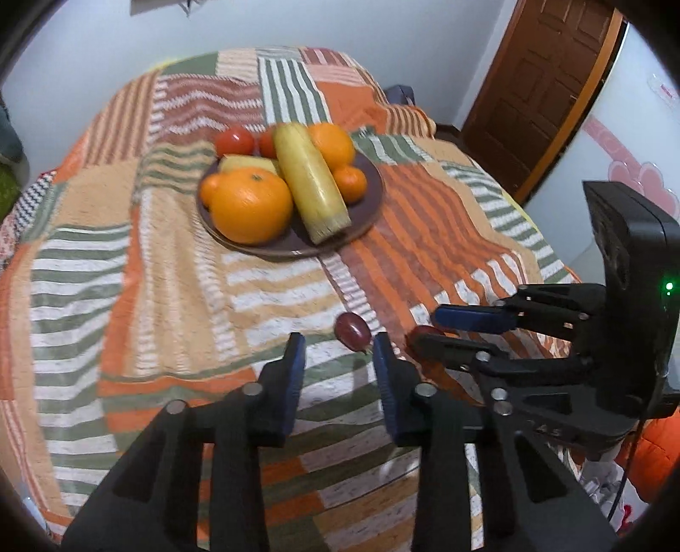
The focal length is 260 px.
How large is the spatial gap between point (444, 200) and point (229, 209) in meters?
0.225

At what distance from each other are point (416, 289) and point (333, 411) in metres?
0.112

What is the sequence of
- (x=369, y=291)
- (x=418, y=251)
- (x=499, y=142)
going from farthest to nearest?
(x=499, y=142) → (x=418, y=251) → (x=369, y=291)

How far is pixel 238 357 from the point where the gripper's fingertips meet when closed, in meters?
0.074

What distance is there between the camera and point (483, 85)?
1.434 meters

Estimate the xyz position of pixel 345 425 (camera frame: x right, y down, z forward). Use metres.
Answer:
(0.003, 0.086, 0.131)

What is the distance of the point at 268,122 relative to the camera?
340mm

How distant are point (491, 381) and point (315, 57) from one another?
0.688 metres

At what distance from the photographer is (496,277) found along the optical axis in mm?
210

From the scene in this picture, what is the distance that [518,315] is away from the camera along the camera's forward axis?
0.137 m

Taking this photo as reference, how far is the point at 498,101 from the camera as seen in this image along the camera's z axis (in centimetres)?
140.3

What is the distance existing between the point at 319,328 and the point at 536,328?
14.6 centimetres

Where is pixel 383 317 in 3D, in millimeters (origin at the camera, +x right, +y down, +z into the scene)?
(30, 31, 184)

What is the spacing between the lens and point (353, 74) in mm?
463

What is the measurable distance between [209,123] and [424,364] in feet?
1.244

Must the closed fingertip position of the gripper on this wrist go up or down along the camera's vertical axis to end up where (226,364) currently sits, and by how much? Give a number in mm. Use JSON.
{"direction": "down", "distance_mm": 24}

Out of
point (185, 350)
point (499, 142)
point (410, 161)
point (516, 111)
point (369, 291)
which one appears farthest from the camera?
point (499, 142)

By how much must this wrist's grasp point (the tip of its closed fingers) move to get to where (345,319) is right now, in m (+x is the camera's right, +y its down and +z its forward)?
(0.003, -0.005, 0.037)

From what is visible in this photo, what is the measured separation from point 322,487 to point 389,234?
20.9 centimetres

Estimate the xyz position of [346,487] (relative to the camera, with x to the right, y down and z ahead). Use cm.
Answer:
(0.3, 11.4, 10.5)

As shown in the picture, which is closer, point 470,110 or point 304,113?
point 304,113

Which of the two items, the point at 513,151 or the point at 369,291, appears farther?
the point at 513,151

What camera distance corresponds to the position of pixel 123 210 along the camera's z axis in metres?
0.210

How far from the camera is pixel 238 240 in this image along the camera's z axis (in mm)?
190

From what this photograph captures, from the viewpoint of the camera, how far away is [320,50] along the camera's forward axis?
0.488m

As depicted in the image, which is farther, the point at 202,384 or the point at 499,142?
the point at 499,142

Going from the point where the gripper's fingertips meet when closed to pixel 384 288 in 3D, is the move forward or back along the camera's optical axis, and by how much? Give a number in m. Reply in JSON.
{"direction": "forward", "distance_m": 0.068}
